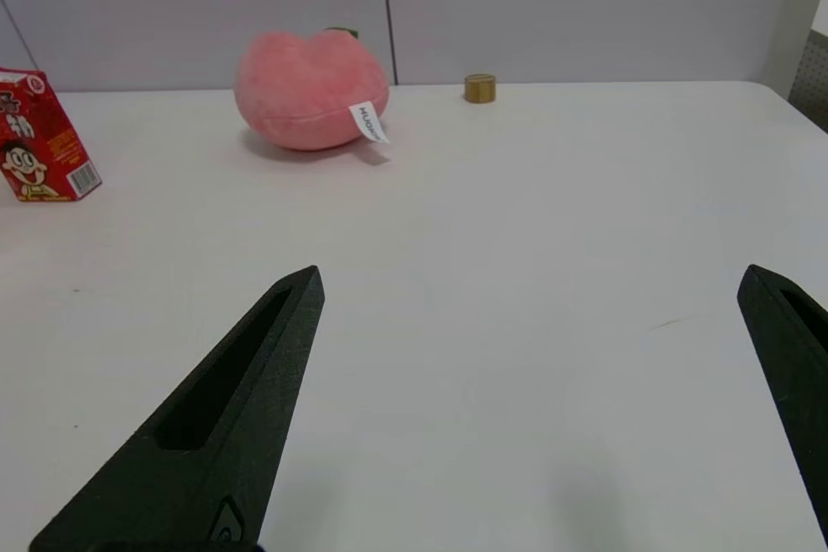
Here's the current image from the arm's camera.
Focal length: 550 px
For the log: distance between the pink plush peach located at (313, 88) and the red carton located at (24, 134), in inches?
Approximately 7.8in.
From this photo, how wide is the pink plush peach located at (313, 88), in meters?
I'd say 0.085m.
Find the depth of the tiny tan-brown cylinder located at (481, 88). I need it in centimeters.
It's roughly 54.0cm from the lens.
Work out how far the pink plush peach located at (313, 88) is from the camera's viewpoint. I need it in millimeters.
Close to 408mm.
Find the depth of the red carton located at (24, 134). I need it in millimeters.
The red carton located at (24, 134) sits about 373mm away.
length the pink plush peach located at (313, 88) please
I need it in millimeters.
Looks like 120mm.
